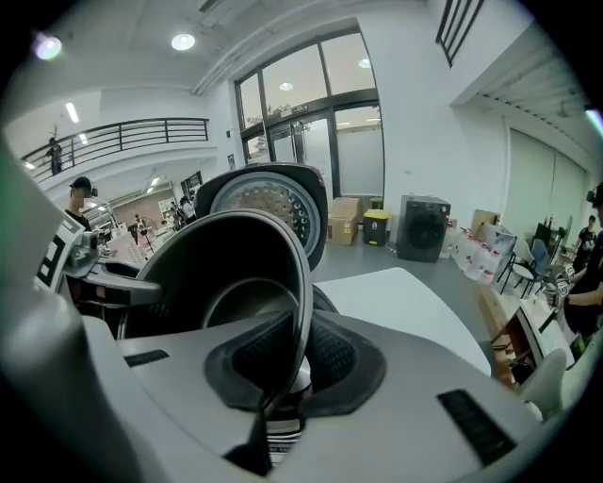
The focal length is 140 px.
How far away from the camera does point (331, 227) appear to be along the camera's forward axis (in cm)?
237.1

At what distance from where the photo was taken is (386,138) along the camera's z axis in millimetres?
1863

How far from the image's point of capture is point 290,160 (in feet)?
10.112

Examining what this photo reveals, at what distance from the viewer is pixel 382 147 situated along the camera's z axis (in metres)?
2.080

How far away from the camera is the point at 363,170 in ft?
8.034

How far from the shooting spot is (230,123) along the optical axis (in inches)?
117.82

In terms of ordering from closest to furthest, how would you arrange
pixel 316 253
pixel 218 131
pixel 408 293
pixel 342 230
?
pixel 316 253
pixel 408 293
pixel 342 230
pixel 218 131

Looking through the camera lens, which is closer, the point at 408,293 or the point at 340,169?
the point at 408,293

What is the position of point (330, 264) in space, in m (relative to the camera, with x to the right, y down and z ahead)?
(0.443, 0.370, 1.983)

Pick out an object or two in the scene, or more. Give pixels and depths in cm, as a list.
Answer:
- pot (216, 274): 17.4 cm

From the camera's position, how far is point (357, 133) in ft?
7.241

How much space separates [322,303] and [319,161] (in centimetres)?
307.7

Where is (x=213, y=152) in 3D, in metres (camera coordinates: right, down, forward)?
(-2.634, -2.654, 3.593)

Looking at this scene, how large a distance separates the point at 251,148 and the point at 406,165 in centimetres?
371.1

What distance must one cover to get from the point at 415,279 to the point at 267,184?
2.306 feet

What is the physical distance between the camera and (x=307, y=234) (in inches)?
11.90

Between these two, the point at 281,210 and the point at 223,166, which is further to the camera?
the point at 223,166

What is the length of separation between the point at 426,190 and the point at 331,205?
1881 millimetres
